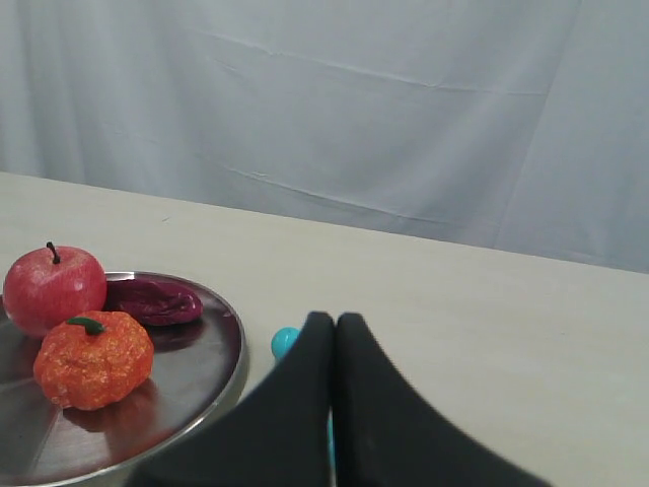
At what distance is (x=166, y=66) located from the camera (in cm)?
105.9

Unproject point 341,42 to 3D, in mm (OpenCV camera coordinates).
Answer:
(35, -353, 976)

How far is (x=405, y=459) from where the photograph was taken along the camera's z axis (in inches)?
2.37

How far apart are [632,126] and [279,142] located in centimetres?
67.0

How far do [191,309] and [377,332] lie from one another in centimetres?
18.1

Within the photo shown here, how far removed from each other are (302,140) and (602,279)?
2.148 ft

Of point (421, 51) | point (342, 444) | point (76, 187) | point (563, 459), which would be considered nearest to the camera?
point (342, 444)

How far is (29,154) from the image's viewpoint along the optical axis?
3.695 ft

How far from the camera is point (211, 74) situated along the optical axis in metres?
1.05

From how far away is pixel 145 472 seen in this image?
0.174 ft

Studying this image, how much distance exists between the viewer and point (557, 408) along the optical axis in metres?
0.41

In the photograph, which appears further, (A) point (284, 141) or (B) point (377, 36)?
(A) point (284, 141)

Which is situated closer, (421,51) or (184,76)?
(421,51)

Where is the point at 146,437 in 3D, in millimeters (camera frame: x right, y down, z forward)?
(-125, 152, 358)

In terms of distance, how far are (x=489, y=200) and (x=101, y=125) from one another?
33.69 inches

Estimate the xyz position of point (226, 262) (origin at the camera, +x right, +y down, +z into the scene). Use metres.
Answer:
(-0.117, 0.047, 0.603)

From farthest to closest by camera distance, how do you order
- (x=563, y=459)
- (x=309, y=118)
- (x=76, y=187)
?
(x=309, y=118) > (x=76, y=187) > (x=563, y=459)

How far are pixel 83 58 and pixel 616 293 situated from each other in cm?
105.2

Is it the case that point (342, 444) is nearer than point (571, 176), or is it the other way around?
point (342, 444)

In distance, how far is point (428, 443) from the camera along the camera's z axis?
65 mm

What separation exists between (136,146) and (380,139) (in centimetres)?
55.6

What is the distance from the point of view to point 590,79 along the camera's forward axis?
87.0 cm

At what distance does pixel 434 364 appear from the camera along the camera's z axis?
1.476ft
